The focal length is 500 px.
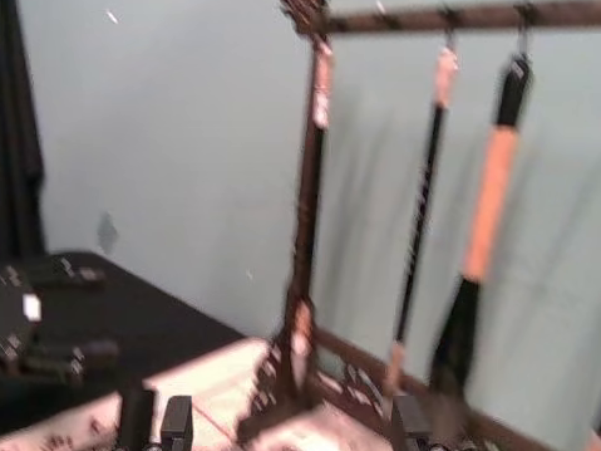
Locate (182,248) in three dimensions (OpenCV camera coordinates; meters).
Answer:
(-0.177, 0.034, 0.732)

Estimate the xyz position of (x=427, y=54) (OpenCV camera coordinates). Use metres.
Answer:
(0.112, -0.152, 0.455)

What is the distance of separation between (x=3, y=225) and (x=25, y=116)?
0.218 meters

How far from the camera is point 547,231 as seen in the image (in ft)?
1.282

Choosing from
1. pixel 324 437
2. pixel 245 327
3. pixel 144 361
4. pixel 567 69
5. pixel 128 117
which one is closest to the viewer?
pixel 567 69

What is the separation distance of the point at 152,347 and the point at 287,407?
204 millimetres

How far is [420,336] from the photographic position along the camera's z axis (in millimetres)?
480

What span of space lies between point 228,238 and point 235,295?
78 millimetres

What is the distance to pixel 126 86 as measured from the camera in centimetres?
78.0

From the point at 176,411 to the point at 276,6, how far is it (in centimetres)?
51.1

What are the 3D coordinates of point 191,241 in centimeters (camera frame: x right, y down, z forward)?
(-16.0, 2.4, 71.5)

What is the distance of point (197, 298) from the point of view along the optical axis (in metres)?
0.718

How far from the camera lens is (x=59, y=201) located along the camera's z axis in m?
1.003

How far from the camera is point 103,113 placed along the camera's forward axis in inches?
33.01

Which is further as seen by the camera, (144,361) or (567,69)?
(144,361)

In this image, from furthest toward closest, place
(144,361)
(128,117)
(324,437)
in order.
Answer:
(128,117), (144,361), (324,437)

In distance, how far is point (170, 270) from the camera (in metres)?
0.759

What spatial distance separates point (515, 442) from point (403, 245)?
198mm

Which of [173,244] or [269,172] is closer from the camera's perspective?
[269,172]

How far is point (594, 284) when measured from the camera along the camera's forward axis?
368 millimetres

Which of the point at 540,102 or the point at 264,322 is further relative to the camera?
the point at 264,322

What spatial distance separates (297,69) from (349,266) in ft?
0.732

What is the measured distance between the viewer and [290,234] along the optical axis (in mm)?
583
